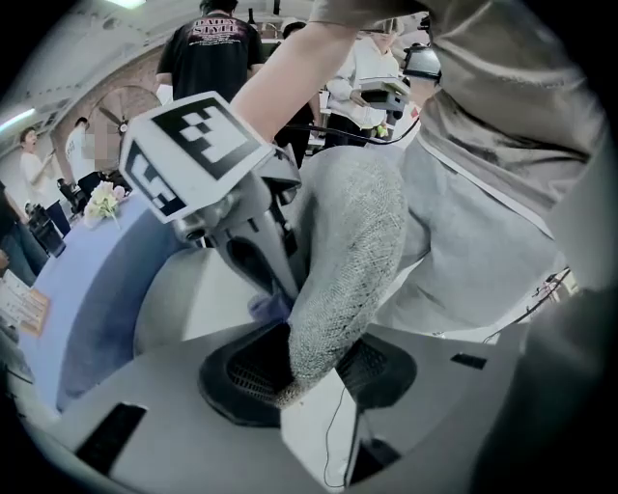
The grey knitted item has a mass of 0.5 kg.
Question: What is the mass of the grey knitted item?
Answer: The grey knitted item has a mass of 0.5 kg.

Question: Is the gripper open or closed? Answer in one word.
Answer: Closed

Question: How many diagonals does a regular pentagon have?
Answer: A regular pentagon has five diagonals.

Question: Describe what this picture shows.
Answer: A fisheye view shows a gripper holding a grey knitted item, with a hand-held device bearing black-and-white markers, a person's arm and several people in a room behind.

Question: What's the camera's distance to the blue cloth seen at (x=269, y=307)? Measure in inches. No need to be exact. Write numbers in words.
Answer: six inches

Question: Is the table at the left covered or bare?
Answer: Covered with a cloth

